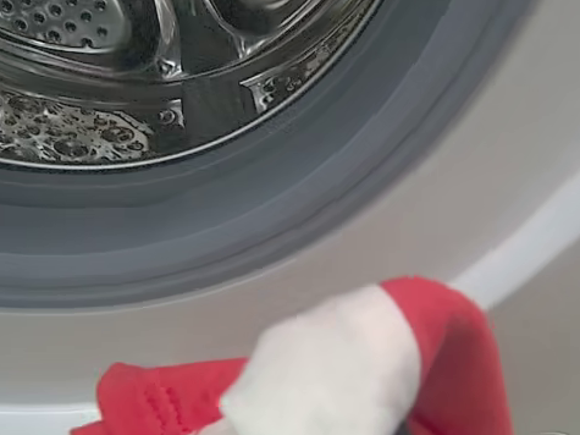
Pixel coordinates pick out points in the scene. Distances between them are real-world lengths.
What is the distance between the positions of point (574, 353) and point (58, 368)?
0.253 meters

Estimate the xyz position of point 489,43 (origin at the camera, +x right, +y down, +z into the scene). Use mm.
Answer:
(64, -55, 191)

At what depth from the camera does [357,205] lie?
23.0 cm

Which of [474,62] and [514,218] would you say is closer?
[474,62]

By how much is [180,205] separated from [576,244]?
16.0 centimetres

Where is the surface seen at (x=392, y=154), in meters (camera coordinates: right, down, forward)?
(0.037, -0.022, 0.213)

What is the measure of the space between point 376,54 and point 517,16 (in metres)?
0.048

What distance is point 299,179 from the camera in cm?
21.8

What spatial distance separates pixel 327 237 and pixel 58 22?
0.350m

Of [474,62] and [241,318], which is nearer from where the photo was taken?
[474,62]

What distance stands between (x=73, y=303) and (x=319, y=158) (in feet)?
0.372

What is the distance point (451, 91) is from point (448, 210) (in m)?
0.056

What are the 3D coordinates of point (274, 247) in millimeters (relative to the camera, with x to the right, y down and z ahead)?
(-5, 12, 235)

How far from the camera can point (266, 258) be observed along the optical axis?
0.791ft

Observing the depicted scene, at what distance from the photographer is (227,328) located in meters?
0.266

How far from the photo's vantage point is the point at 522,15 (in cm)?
18.8

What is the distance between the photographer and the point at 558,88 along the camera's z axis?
0.208 metres

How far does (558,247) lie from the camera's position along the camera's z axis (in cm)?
23.7

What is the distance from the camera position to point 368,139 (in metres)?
0.208

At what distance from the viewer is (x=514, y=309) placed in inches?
10.21
